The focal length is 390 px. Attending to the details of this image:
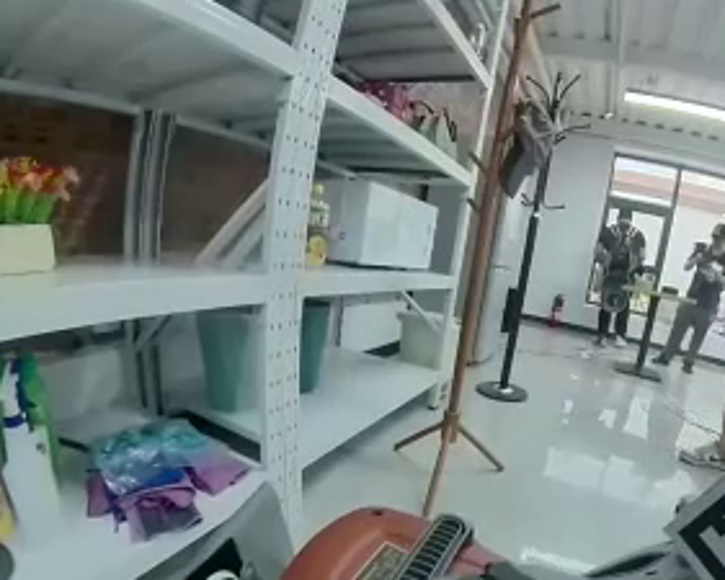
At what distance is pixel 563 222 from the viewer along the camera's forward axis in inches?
182.62

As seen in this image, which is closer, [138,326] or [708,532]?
[708,532]

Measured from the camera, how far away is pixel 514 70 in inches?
40.15

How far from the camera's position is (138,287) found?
577mm

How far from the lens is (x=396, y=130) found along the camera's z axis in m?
1.08

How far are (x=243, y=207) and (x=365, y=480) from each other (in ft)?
2.72

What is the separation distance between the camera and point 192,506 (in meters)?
0.67

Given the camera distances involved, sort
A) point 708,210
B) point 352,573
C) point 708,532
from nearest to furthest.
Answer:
point 708,532 → point 352,573 → point 708,210

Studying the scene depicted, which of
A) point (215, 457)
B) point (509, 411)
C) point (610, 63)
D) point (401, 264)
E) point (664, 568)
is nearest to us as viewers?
point (664, 568)

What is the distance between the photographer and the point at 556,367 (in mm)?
2668

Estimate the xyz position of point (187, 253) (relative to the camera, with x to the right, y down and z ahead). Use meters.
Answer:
(-0.561, -0.127, 1.294)

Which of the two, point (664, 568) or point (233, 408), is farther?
point (233, 408)

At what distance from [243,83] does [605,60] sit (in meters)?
3.46

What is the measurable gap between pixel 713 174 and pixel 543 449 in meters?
5.08

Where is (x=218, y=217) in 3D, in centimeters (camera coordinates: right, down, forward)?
(-51.2, -26.2, 144.7)

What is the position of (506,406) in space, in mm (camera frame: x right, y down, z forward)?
(714, 574, 1792)

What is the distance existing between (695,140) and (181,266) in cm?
581.3

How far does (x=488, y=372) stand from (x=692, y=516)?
235.0 cm

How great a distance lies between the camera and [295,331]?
0.87 m

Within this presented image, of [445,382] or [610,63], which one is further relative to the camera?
[610,63]

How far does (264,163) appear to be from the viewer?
1.56 m

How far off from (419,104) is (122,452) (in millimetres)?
1509

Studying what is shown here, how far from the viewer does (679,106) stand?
2.82m
